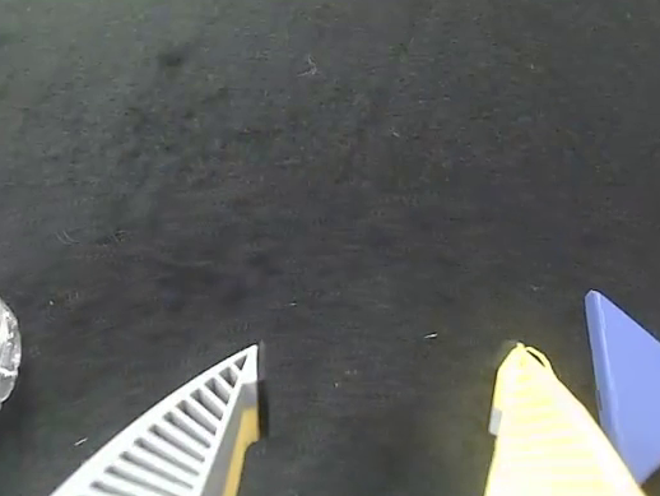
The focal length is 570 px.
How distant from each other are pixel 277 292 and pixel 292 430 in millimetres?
49

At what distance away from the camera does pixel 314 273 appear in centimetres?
20.4

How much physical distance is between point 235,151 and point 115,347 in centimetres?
9.5

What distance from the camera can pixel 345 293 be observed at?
0.655 ft

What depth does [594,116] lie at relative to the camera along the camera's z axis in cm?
25.0

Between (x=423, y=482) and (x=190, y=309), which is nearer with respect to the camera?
(x=423, y=482)

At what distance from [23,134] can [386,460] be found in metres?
0.198

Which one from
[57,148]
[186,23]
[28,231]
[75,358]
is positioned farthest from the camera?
[186,23]

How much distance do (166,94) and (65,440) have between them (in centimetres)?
15.5

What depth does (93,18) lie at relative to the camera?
0.290m

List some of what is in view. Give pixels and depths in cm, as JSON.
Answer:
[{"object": "violet-blue triangle", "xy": [644, 384], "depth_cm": 17.3}]

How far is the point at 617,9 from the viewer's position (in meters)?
0.294

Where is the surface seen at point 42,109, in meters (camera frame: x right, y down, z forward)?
(-0.126, -0.061, 0.252)

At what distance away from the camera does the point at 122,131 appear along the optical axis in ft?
0.802

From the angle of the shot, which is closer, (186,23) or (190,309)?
(190,309)

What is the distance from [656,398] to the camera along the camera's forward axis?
171 millimetres

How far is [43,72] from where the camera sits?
0.873 feet

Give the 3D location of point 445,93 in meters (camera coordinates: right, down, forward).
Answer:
(0.051, -0.068, 0.259)
